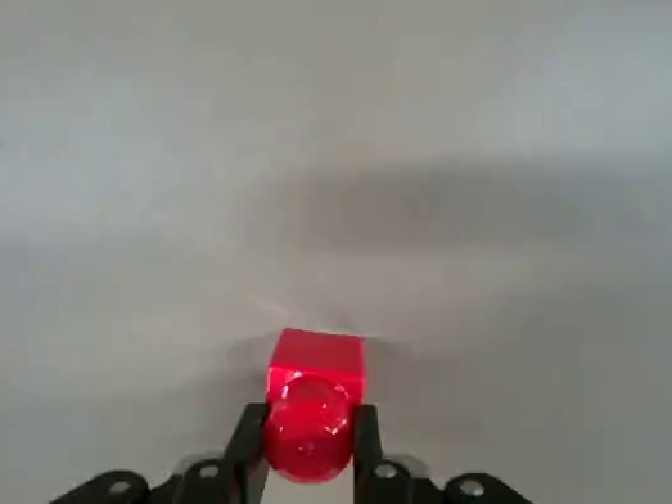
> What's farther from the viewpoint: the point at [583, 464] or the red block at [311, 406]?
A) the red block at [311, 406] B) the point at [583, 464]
B) the point at [583, 464]
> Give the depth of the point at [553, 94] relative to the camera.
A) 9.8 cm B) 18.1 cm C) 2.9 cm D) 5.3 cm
B) 18.1 cm
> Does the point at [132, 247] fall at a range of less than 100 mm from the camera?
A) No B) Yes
A) No
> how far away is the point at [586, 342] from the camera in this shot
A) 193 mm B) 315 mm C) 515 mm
A) 193 mm
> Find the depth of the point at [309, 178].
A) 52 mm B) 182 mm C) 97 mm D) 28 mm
B) 182 mm
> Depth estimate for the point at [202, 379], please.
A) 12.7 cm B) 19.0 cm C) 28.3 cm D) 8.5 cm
B) 19.0 cm
